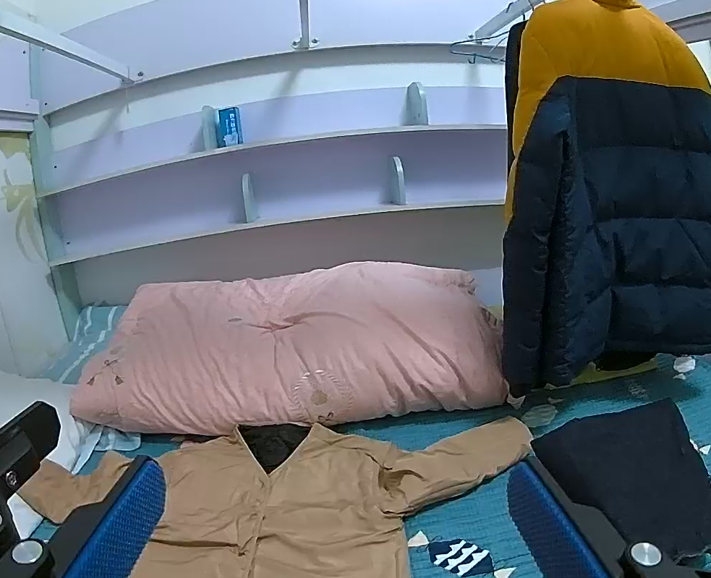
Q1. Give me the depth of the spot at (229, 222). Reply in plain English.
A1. The range from the camera to the spot at (229, 222) is 1.34 m.

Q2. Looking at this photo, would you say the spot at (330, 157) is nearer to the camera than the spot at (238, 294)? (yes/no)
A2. no

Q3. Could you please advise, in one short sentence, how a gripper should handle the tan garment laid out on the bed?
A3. Grip the fabric gently by an edge or sleeve and lift it slowly so that it doesn't bunch up or snag.

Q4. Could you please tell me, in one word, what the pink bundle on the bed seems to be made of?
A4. Fabric

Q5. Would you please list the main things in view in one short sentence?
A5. There is a tan long-sleeved garment, a folded dark garment, a pink bedding bundle, a hanging yellow and navy puffer jacket, and shelves holding a small blue item.

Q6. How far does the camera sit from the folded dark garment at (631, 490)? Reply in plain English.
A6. The camera sees the folded dark garment at (631, 490) at a depth of 0.46 m.

